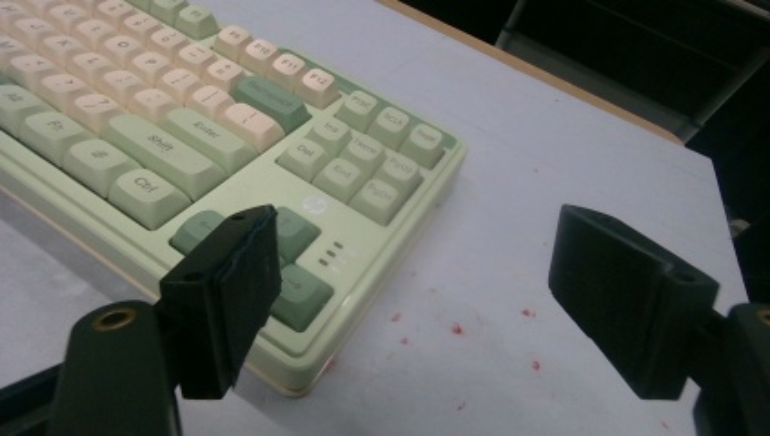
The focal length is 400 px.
[request] Of the keyboard and the Ctrl key at (x=142, y=195), which one is farther from the camera? Reply in plain English.
[reply] Out of the Ctrl key at (x=142, y=195) and the keyboard, the one further from the camera is the keyboard.
[request] Using depth, how far is the Ctrl key at (x=142, y=195) from the keyboard at (x=177, y=122)? Reply in plain English.
[reply] The real-world distance between the Ctrl key at (x=142, y=195) and the keyboard at (x=177, y=122) is approximately 43 millimeters.
[request] Looking at the Ctrl key at (x=142, y=195), how wide is it? Reply in plain English.
[reply] The true width of the Ctrl key at (x=142, y=195) is 22 millimeters.
